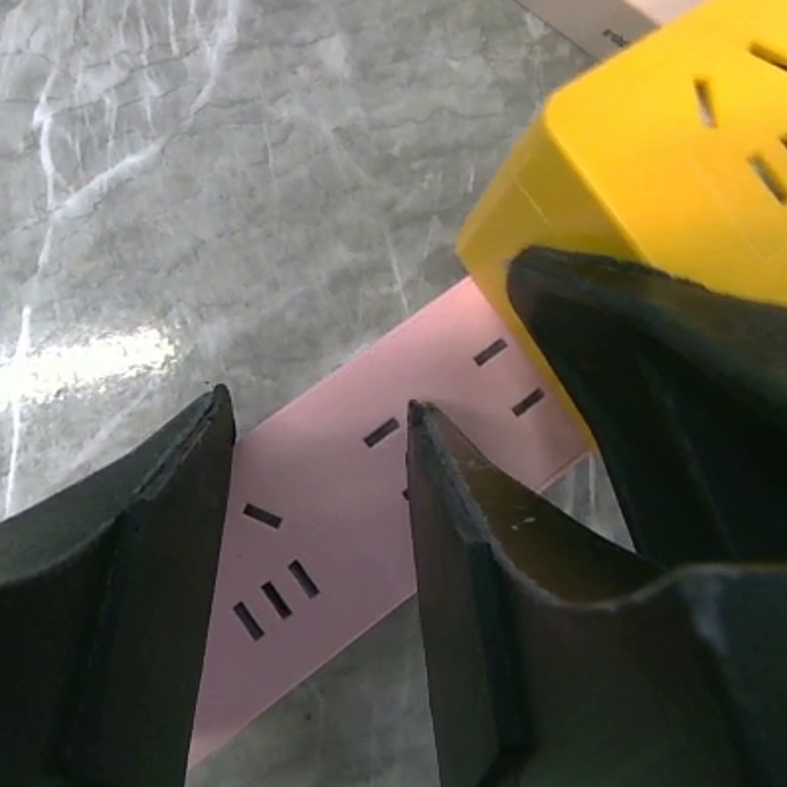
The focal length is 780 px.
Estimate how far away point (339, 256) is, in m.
0.19
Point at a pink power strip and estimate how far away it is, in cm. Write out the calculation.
Position in the image: (317, 544)
Opposite edges: (257, 429), (396, 604)
Apparent size = sqrt((396 - 257)**2 + (604 - 429)**2) = 223 px
True size ~ 4.5 cm
Depth = focal length * true size / apparent size = 780 * 4.5 / 223 = 15.7 cm
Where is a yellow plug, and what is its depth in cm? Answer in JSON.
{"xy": [778, 149], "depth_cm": 10.9}
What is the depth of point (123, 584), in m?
0.08
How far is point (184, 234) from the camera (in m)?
0.18
